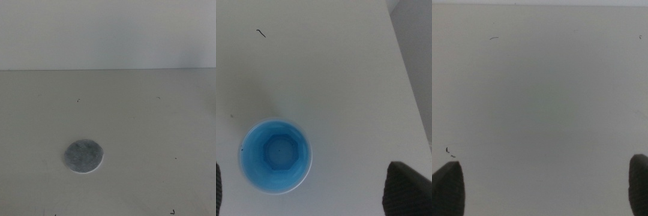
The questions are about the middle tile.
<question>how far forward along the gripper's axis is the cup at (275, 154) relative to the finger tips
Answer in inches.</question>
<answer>7.9 in</answer>
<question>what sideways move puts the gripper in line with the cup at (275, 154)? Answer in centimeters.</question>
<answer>left: 2.4 cm</answer>
